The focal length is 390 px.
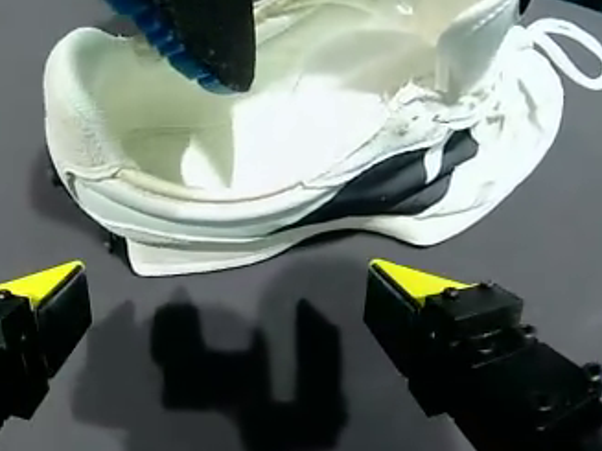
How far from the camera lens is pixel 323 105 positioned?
0.598 ft

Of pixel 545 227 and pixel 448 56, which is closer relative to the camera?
pixel 448 56

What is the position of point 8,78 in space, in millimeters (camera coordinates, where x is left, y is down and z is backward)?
(216, -99, -214)

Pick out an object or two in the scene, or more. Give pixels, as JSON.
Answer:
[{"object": "white lace-up sneaker", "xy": [313, 127]}]

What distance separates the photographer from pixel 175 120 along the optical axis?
0.531ft

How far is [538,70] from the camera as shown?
0.19m

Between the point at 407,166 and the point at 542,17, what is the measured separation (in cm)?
30.9

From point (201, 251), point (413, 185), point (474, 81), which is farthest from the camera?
point (201, 251)

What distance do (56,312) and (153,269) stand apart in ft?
0.33

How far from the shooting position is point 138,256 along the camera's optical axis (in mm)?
177

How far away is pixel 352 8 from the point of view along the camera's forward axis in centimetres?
13.9

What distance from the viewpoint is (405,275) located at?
0.11m

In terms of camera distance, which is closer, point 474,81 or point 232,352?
point 474,81

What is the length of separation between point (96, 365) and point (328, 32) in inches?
7.84

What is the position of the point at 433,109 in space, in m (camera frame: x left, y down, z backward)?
(-0.044, -0.035, -0.119)

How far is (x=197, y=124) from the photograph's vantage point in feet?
0.55

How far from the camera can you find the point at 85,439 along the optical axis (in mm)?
165

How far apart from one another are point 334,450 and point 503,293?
14.3 centimetres
